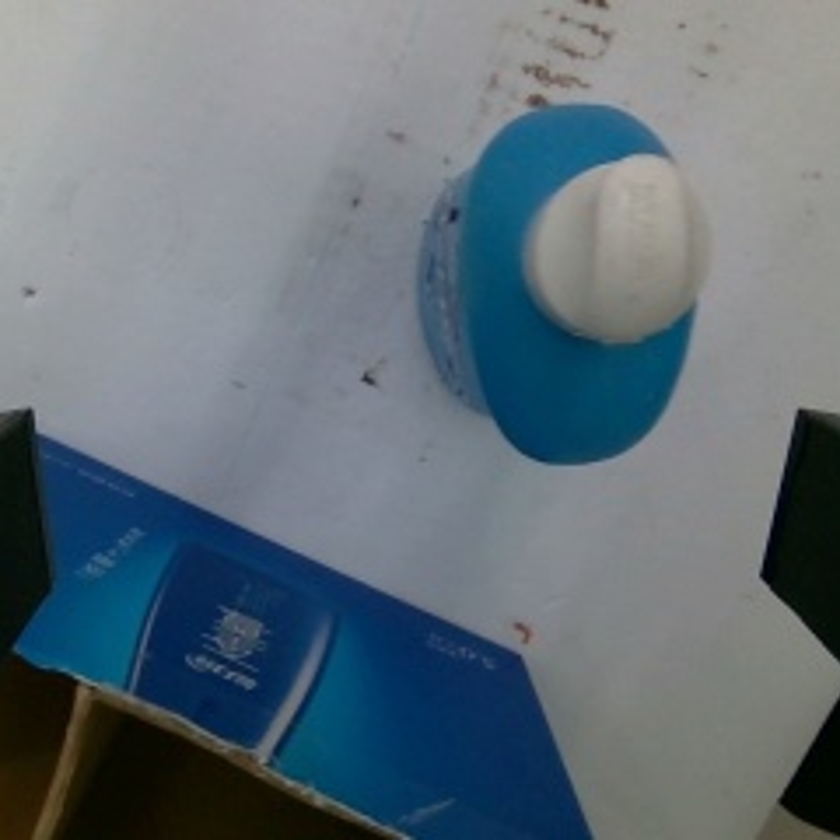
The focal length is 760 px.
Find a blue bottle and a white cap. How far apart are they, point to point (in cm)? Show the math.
Blue bottle: pixel (565, 243), depth ≈ 13.7 cm
White cap: pixel (621, 236), depth ≈ 13.1 cm
Difference across the image ≈ 0.8 cm
Depth difference = 13.7 − 13.1 = 0.6 cm
Straight-line distance = √(difference across the image² + depth difference²) = √(0.8² + 0.6²) = 1.0 cm
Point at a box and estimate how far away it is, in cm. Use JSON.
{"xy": [337, 719], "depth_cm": 22.0}
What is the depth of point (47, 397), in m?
0.341
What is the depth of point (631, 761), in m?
0.352
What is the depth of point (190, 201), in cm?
32.7
